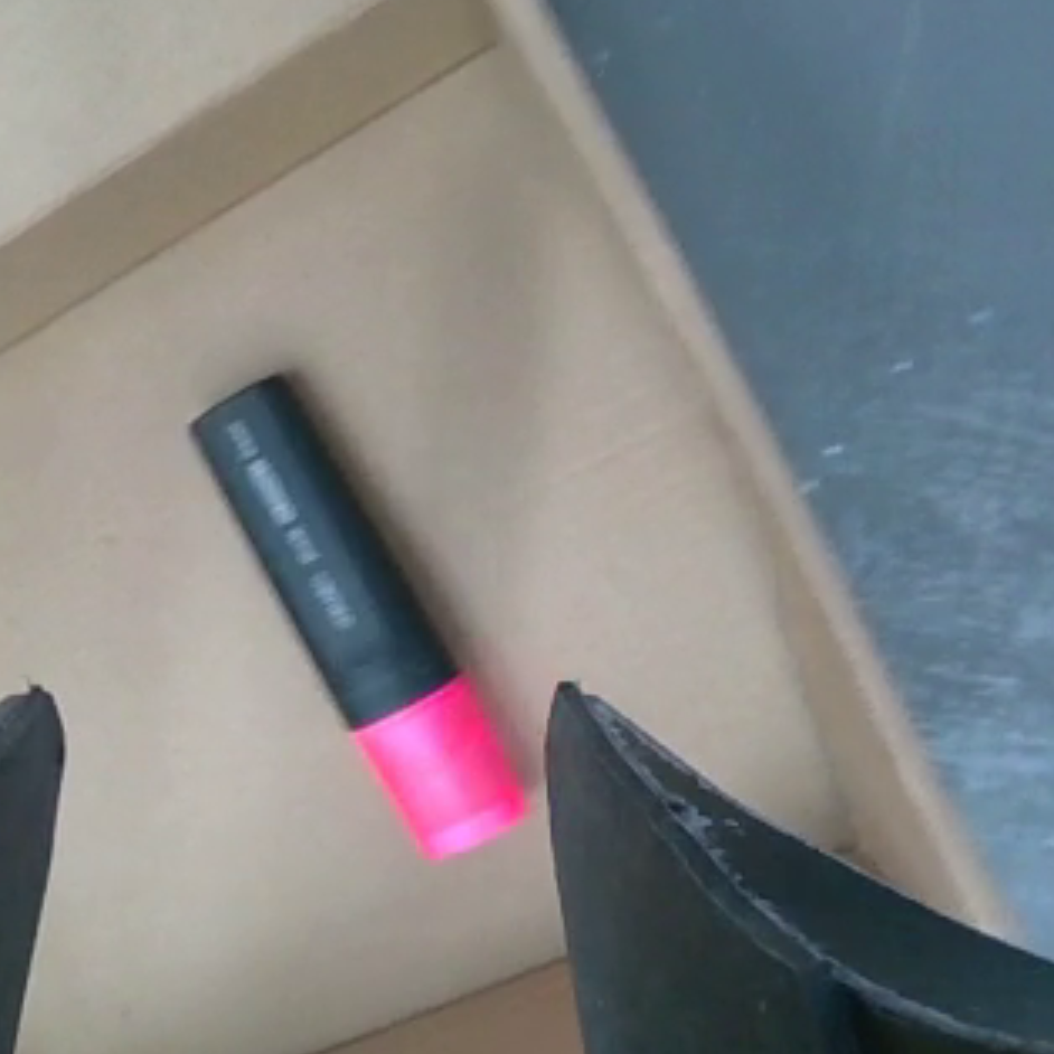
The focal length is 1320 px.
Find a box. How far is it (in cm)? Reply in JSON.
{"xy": [286, 1015], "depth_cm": 30.9}
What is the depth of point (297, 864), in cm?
30.1
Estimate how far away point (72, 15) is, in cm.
20.4
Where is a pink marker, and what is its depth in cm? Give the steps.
Pixel: (427, 740)
Opposite edges: (225, 400), (488, 837)
Size in pixels = sqrt((488 - 225)^2 + (837 - 400)^2) = 510 px
Real size: about 10.6 cm
Distance from the camera = focal length * real size / size in pixels = 1320 * 10.6 / 510 = 27.4 cm
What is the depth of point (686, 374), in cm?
26.1
